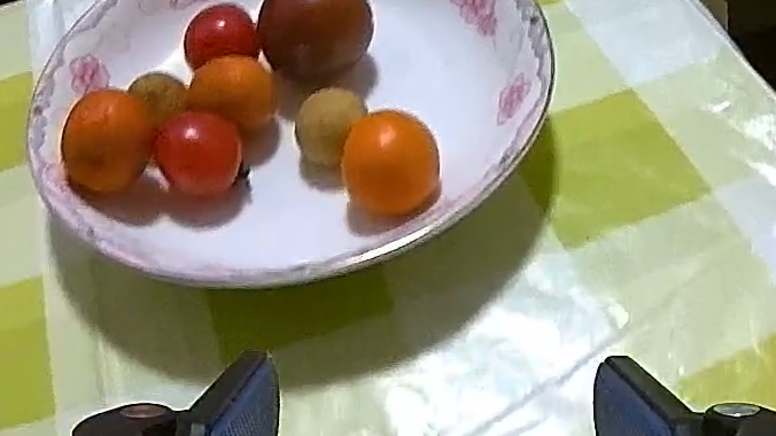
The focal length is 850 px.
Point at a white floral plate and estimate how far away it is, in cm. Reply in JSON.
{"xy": [459, 54], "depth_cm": 31.1}
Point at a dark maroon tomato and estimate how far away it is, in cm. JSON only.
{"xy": [312, 17], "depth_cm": 28.8}
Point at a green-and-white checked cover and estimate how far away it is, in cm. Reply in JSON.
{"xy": [676, 225], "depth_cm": 26.6}
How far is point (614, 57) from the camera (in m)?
0.319
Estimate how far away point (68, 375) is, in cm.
23.9
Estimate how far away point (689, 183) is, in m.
0.276
